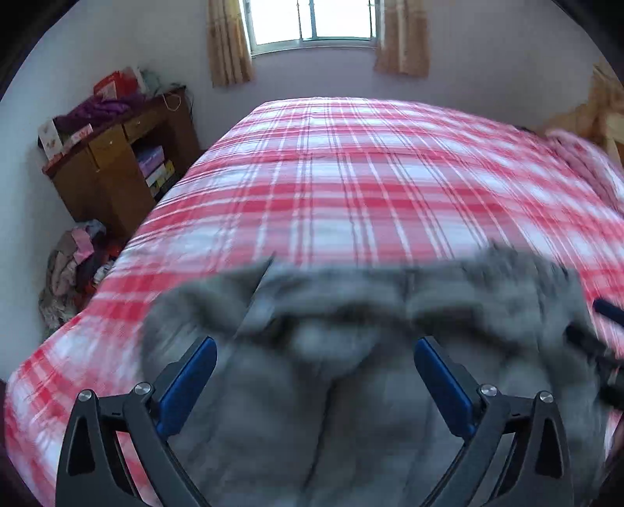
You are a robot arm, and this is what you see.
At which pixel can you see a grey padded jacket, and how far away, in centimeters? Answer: [351, 312], 16.7 cm
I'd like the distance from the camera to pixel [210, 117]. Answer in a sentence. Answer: The distance from the camera to pixel [210, 117] comes out to 155.0 cm.
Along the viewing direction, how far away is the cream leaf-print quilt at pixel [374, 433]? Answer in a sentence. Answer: This photo doesn't show any cream leaf-print quilt.
